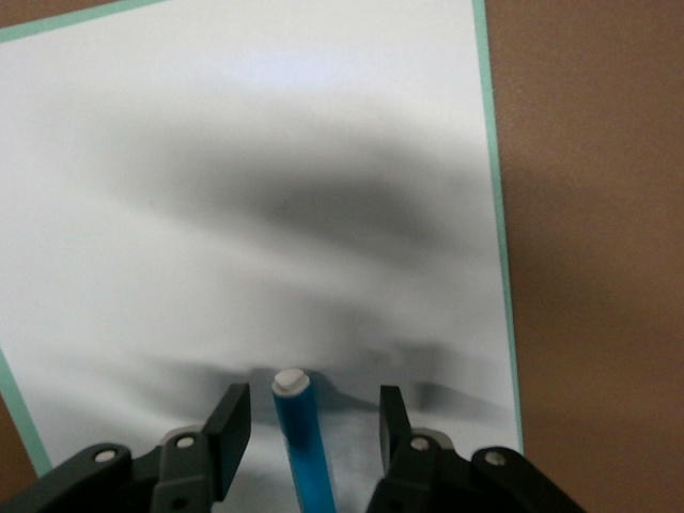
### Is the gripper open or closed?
The gripper is open.

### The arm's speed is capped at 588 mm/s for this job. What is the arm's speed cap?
588 mm/s

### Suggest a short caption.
Gripper jaws around a blue cylinder

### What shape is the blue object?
A cylinder

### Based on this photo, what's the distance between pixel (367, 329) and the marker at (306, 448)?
~55 mm

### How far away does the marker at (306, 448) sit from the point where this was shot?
~168 mm

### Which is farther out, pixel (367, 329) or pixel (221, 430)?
pixel (367, 329)

